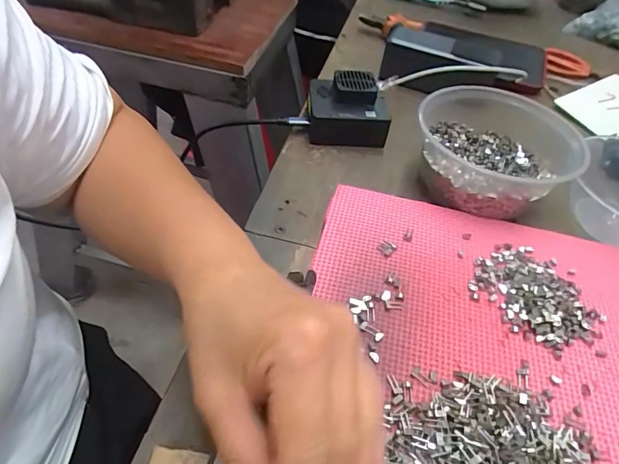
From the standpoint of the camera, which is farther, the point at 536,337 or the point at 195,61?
the point at 195,61

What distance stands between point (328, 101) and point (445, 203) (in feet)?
0.50

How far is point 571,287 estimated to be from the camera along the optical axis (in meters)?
0.29

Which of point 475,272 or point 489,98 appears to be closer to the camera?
point 475,272

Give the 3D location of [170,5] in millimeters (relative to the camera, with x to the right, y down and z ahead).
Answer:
(-200, -326, 595)

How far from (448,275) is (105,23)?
24.66 inches

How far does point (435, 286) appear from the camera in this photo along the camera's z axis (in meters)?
0.29

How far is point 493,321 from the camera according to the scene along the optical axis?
0.27 m

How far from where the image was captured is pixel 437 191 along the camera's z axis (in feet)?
1.15

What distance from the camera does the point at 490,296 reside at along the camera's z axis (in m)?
0.28

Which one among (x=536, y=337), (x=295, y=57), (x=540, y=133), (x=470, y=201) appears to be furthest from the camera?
(x=295, y=57)

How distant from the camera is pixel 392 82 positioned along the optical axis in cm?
43.5

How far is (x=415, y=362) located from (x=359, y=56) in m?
0.47

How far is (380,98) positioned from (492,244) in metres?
0.19

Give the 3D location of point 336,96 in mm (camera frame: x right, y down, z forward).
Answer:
(27, -134, 405)

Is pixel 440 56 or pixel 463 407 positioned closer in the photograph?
pixel 463 407

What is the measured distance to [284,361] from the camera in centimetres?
15.5

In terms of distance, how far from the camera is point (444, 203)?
1.154 ft

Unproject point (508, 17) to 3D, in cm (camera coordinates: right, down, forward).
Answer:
(36.7, -39.5, 75.2)

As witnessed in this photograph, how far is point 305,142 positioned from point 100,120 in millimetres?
190

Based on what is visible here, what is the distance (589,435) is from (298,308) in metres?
0.19

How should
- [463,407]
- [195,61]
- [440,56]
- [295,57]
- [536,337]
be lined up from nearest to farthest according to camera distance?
[463,407] → [536,337] → [440,56] → [195,61] → [295,57]

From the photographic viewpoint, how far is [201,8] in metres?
0.61
